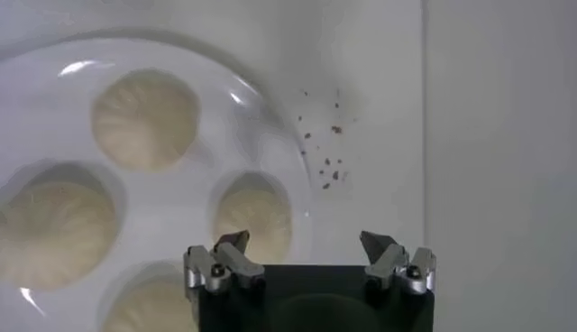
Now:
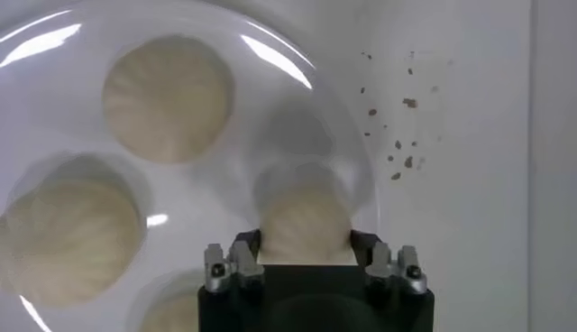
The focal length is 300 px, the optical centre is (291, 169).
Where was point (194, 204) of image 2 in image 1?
[162, 205]
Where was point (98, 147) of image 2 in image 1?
[82, 156]
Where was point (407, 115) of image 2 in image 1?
[334, 139]
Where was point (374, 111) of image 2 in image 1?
[309, 135]
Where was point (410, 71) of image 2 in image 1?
[337, 105]
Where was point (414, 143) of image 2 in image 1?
[339, 161]
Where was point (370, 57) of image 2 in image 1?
[306, 93]
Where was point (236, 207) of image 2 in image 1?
[198, 208]
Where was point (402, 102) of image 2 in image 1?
[331, 128]
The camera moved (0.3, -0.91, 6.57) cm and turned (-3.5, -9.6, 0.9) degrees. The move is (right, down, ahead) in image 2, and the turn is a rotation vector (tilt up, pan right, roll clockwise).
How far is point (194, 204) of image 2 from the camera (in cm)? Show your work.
In image 1: (162, 205)
Lens distortion: small
Corrected for the turn = (162, 205) rotated by (3.5, 9.6, -0.9) degrees = (219, 187)
Parallax in x = 219 − 194 = 25 px
Pixels from centre = 219 − 291 = -72 px
Depth = (focal length × move right − pixels from centre × move ahead) / parallax = (300 × 0.3 − (-72) × 6.57) / 25 = (90 − (-473.04)) / 25 = 563.04 / 25 = 22.5 cm
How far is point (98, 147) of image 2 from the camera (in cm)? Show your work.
In image 1: (82, 156)
Lens distortion: small
Corrected for the turn = (82, 156) rotated by (3.5, 9.6, -0.9) degrees = (149, 142)
Parallax in x = 149 − 98 = 51 px
Pixels from centre = 149 − 291 = -142 px
Depth = (focal length × move right − pixels from centre × move ahead) / parallax = (300 × 0.3 − (-142) × 6.57) / 51 = (90 − (-932.94)) / 51 = 1022.94 / 51 = 20.1 cm
